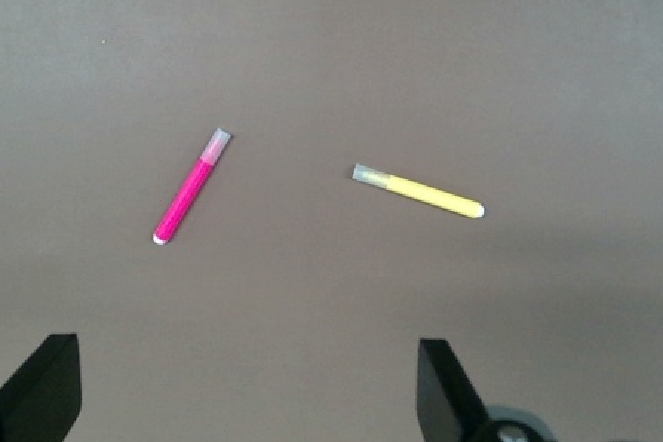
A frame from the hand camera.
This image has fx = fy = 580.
<question>Splitting the image with a vertical line between the magenta pen @ <202, 169> and the yellow pen @ <367, 175>, is the magenta pen @ <202, 169> in the right or left part?</question>
<answer>Left.</answer>
<question>Pulling a string tight with the yellow pen @ <367, 175> as the anchor and the magenta pen @ <202, 169> as the far end, which way does it stretch in the image, right or left?</question>
<answer>Left.</answer>
